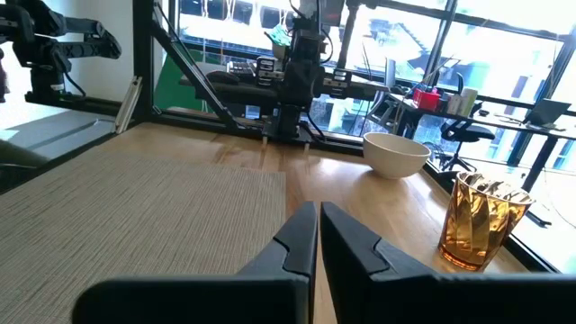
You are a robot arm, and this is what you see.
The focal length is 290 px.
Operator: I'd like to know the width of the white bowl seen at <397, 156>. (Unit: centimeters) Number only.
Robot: 13
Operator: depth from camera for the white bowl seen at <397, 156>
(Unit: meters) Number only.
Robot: 0.62
